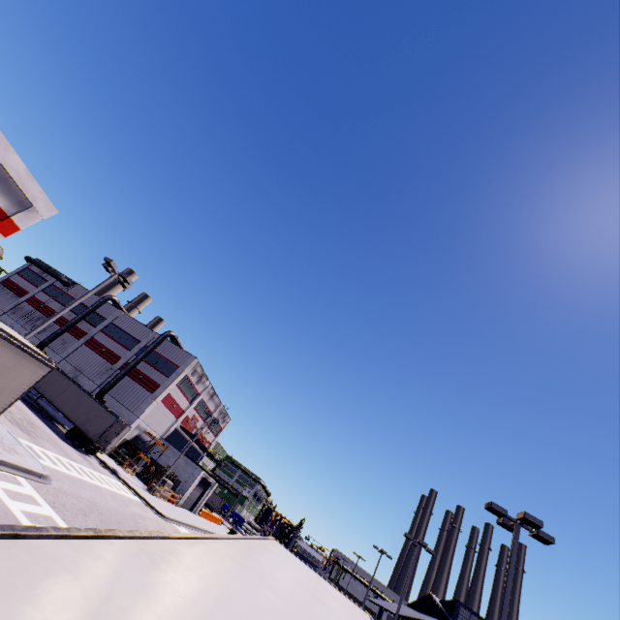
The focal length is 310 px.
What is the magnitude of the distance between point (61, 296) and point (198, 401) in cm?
2929

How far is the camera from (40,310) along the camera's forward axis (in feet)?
164

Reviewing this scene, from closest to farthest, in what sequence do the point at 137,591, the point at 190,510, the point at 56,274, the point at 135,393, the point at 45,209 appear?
the point at 137,591 → the point at 45,209 → the point at 135,393 → the point at 190,510 → the point at 56,274

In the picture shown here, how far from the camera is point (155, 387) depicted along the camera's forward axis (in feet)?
135

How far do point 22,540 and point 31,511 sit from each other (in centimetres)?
1597

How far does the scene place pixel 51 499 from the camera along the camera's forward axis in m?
14.4

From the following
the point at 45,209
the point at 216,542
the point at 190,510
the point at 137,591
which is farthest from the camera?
the point at 190,510

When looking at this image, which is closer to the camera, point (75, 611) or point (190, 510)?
point (75, 611)

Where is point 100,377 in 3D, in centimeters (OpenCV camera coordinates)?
(-2844, 913, 4203)

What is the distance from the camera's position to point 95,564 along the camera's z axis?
1.50 m

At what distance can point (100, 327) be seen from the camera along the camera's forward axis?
4734cm

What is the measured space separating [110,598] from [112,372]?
4930cm

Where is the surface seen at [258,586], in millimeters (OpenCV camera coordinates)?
(-510, 2722, 3051)

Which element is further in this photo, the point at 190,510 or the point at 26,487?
the point at 190,510

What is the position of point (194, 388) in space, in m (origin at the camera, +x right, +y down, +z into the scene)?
(-17.59, 11.99, 47.09)

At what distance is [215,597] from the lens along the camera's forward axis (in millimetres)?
2119

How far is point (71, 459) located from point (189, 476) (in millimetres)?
21097

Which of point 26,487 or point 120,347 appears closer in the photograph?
point 26,487

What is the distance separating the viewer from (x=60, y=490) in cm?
1625

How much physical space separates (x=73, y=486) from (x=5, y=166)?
19.2 metres

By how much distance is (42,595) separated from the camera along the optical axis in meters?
1.11

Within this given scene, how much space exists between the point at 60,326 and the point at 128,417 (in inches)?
829

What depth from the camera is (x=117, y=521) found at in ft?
60.4
